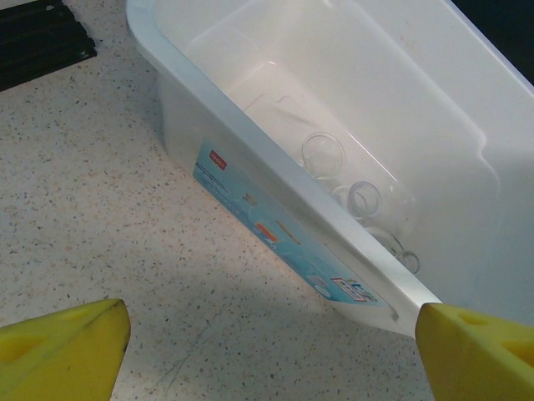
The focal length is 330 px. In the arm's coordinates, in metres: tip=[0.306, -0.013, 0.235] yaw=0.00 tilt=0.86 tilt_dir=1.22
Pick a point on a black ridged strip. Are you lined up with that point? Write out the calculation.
Black ridged strip: pixel (40, 38)
Going straight down, the gripper lands at: (180, 311)
Gap right in the picture ≈ -0.153 m
Gap up in the picture ≈ 0.242 m
Picture right, in the arm's axes = (cos(yaw), sin(yaw)) = (cos(0.00), sin(0.00)) = (1.000, 0.000)
Picture up, in the arm's axes = (-sin(yaw), cos(yaw)) = (0.000, 1.000)
Move = gap right · picture right + gap up · picture up = -0.153 · (1.000, 0.000) + 0.242 · (0.000, 1.000) = (-0.153, 0.242) m
New position = tip + move = (0.306, -0.013) + (-0.153, 0.242) = (0.153, 0.229) m
Distance to move = √((-0.153)² + 0.242²) = 0.286 m
Lined up (within 0.02 m)? 0.286 ≥ 0.02, so no
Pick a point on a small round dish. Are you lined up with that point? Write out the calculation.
Small round dish: pixel (365, 198)
Going straight down, the gripper lands at: (180, 311)
Gap right in the picture ≈ 0.204 m
Gap up in the picture ≈ 0.131 m
Picture right, in the arm's axes = (cos(yaw), sin(yaw)) = (cos(0.00), sin(0.00)) = (1.000, 0.000)
Picture up, in the arm's axes = (-sin(yaw), cos(yaw)) = (0.000, 1.000)
Move = gap right · picture right + gap up · picture up = 0.204 · (1.000, 0.000) + 0.131 · (0.000, 1.000) = (0.204, 0.131) m
New position = tip + move = (0.306, -0.013) + (0.204, 0.131) = (0.510, 0.118) m
Distance to move = √(0.204² + 0.131²) = 0.242 m
Lined up (within 0.02 m)? 0.242 ≥ 0.02, so no
